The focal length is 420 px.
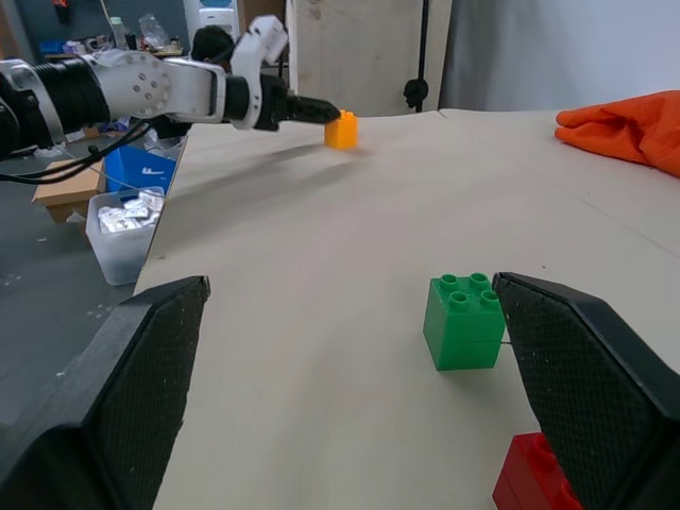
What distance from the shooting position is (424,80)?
1.144m

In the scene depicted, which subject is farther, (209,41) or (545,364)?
(209,41)

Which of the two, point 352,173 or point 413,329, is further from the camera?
point 352,173

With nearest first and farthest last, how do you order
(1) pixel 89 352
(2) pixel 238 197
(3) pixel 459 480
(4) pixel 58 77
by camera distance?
1. (1) pixel 89 352
2. (3) pixel 459 480
3. (4) pixel 58 77
4. (2) pixel 238 197

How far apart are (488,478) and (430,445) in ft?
0.083

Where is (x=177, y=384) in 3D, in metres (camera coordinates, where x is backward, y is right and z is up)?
(-0.081, -0.030, -0.025)

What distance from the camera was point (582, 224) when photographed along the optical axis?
360mm

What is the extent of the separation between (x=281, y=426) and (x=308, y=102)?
38.5 centimetres

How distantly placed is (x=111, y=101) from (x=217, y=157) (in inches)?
6.37

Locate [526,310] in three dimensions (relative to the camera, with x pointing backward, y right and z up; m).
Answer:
(-0.088, 0.041, -0.012)

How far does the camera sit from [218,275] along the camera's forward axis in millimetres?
291

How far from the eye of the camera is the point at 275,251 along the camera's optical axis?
0.318 metres

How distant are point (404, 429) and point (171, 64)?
1.157 feet

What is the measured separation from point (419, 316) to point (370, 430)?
0.087 m

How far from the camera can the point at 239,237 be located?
336 millimetres

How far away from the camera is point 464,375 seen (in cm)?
21.5

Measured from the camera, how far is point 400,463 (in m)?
0.174

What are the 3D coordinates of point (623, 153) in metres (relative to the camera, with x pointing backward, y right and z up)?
(-0.511, 0.354, 0.123)

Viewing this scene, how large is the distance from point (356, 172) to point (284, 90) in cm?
11.6

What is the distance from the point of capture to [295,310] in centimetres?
25.8

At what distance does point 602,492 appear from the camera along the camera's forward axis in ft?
0.211

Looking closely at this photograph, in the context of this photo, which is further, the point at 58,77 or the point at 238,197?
the point at 238,197

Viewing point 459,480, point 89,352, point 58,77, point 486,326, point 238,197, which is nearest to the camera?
point 89,352
